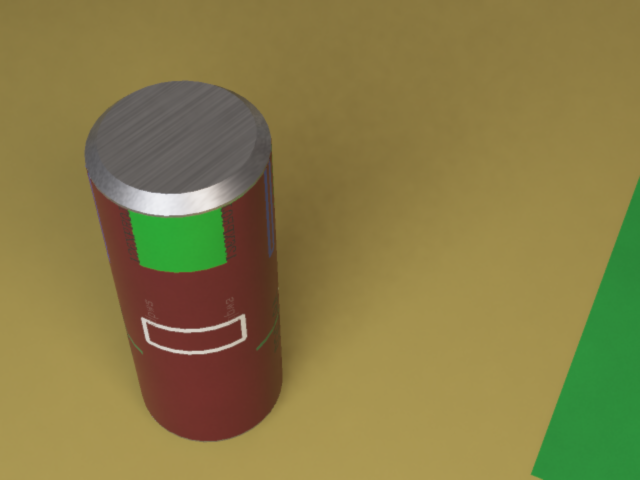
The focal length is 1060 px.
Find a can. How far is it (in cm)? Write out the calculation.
Pixel: (192, 252)
Edges: (114, 280), (275, 241)
Span in pixels = √((275 − 114)² + (280 − 241)²) = 166 px
True span ≈ 5.1 cm
Depth = focal length × true span / span in pixels = 1060 × 5.1 / 166 = 32.6 cm
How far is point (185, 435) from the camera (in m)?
0.380
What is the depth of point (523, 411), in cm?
39.4
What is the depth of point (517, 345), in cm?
41.3
